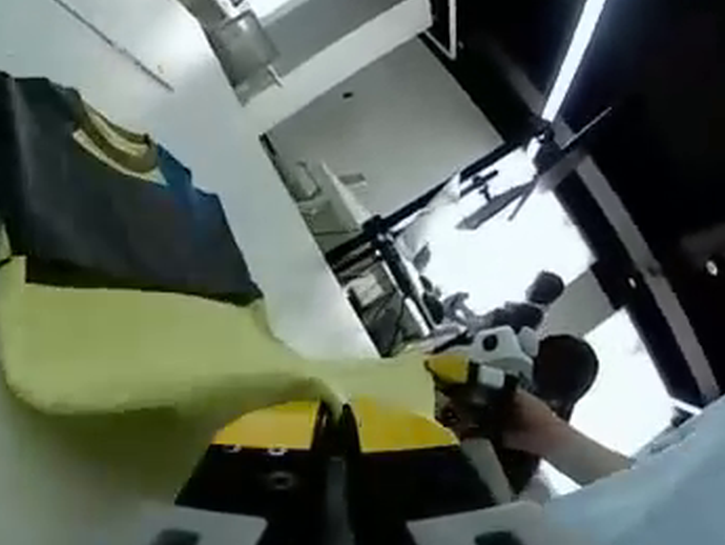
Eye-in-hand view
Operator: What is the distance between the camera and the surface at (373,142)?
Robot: roughly 5.02 m
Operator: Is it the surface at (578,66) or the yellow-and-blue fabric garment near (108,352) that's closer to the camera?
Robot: the yellow-and-blue fabric garment near (108,352)
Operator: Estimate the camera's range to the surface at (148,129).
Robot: roughly 0.47 m
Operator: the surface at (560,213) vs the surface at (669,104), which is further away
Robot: the surface at (560,213)
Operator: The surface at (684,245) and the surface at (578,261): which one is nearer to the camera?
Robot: the surface at (684,245)
